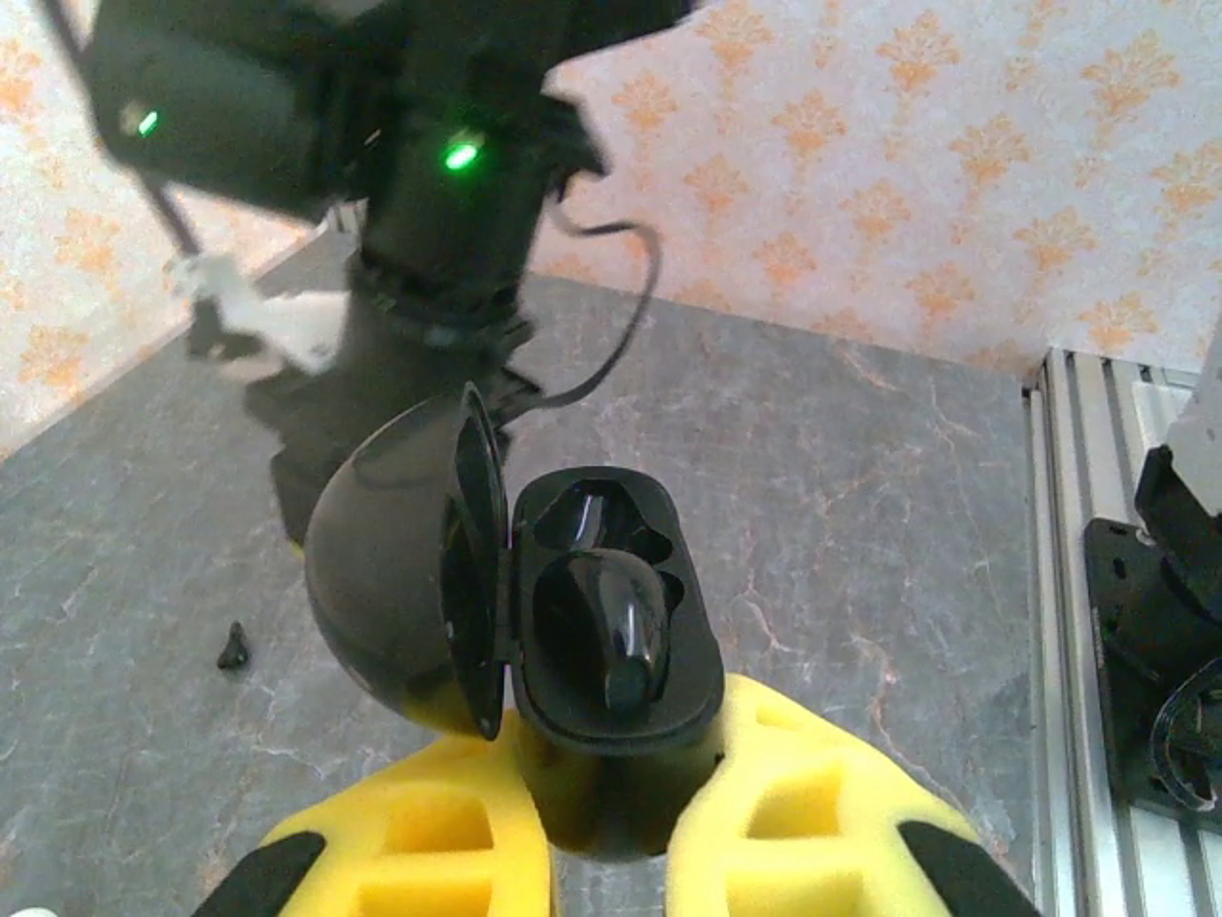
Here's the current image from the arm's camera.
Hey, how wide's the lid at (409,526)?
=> about 0.7 inches
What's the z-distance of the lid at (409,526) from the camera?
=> about 2.5 inches
